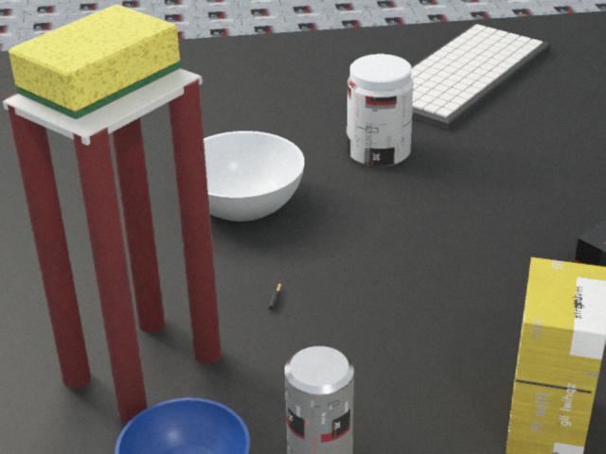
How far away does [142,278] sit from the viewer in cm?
99.1

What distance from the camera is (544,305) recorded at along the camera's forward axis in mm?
822

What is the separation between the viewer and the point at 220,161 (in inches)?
49.05

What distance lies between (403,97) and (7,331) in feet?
1.74

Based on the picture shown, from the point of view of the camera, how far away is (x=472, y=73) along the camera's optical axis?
145.7cm

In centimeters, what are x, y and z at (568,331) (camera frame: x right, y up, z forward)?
(20.6, -8.1, 79.9)

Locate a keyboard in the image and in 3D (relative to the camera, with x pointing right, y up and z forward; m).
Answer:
(469, 73), at (0.236, 0.218, 1.459)

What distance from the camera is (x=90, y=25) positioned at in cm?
82.8

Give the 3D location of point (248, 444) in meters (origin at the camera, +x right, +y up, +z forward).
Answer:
(-0.045, -0.181, 0.858)

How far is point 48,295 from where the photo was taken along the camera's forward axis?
0.91 meters

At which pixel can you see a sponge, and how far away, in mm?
(95, 61), 772 mm

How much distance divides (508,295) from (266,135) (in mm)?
358

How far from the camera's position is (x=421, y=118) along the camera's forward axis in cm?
137.2

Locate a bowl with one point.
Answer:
[250,174]

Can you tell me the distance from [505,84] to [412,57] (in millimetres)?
159

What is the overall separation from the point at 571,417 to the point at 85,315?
0.49 metres

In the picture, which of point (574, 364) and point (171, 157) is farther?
point (171, 157)

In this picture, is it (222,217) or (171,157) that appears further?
(171,157)

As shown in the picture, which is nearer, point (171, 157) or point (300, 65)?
point (171, 157)

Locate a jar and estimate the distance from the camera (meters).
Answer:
(380,110), 1.232 meters

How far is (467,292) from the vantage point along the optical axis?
107.4 centimetres
